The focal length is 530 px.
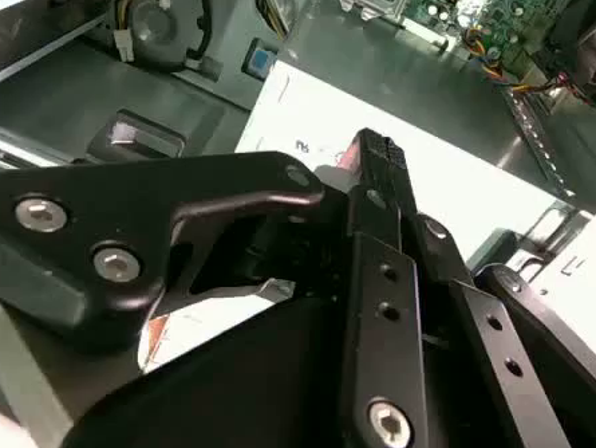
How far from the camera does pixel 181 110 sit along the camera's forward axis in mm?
336

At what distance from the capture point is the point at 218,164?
0.11 meters

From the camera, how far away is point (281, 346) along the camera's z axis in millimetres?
80

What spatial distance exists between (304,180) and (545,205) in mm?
146

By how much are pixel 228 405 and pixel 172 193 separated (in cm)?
3.9

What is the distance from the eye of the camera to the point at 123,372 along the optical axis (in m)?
0.07

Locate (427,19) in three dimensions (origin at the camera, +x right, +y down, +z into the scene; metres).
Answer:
(0.079, -0.124, 0.309)

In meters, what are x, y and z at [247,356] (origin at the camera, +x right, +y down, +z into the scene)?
(-0.007, 0.019, 0.076)

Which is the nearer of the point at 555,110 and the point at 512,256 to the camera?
the point at 512,256

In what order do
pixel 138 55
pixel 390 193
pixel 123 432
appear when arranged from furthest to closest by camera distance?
pixel 138 55 > pixel 390 193 > pixel 123 432

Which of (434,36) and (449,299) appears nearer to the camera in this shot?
(449,299)

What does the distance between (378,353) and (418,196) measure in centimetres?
15.7

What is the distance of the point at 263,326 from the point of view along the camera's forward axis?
0.08m

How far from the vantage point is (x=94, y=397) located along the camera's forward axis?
2.67 inches

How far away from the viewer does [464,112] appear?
247 millimetres

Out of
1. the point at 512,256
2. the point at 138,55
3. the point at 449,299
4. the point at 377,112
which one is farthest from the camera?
the point at 138,55

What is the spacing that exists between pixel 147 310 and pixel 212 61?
309 mm

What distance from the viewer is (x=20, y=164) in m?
0.23

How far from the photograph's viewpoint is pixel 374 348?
0.07 metres

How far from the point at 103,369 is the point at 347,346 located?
0.106ft

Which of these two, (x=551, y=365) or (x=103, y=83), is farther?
(x=103, y=83)

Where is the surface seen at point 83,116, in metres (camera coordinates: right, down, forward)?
(-0.114, -0.058, 0.288)
